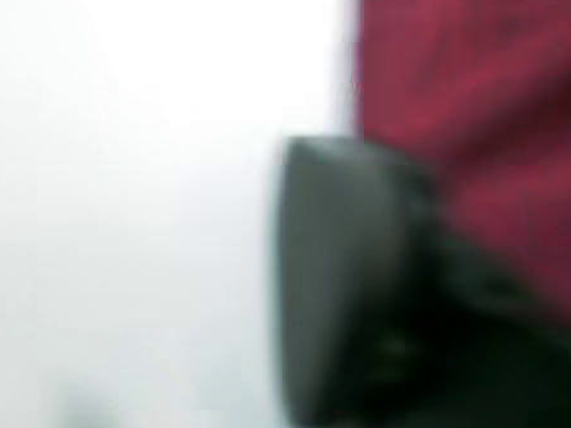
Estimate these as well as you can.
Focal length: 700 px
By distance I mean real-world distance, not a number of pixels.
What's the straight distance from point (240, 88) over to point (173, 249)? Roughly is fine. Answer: Roughly 0.04 metres
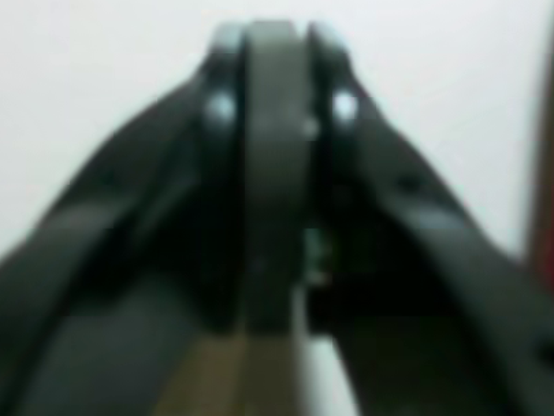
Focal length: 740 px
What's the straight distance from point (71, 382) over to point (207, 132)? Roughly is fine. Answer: Roughly 0.04 metres
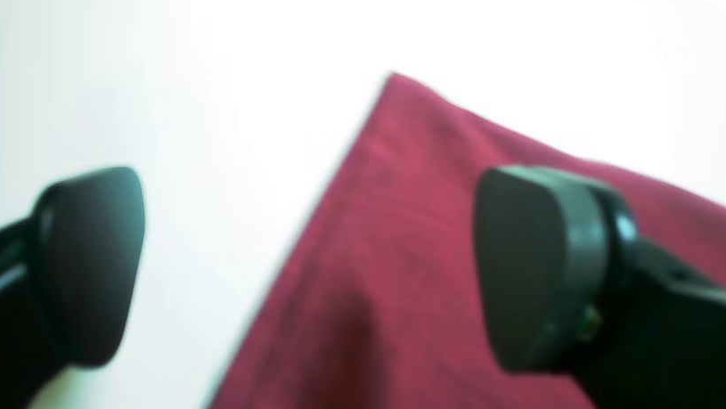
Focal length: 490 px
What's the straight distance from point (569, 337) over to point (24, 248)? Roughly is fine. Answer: Roughly 0.08 metres
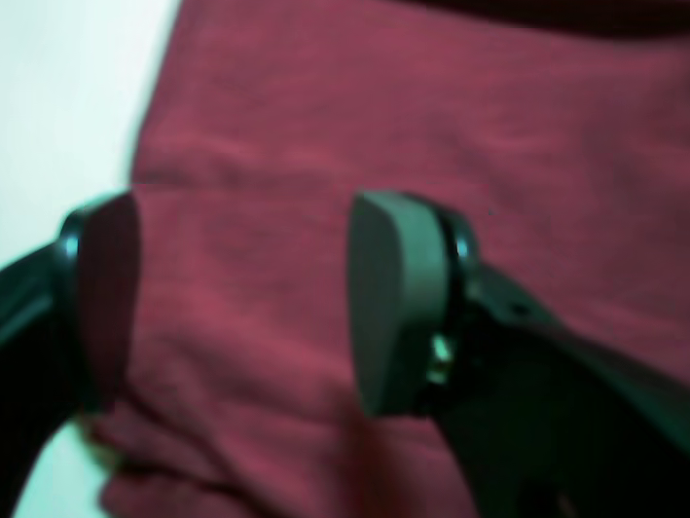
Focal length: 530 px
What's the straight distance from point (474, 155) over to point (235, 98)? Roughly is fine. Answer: Roughly 0.09 metres
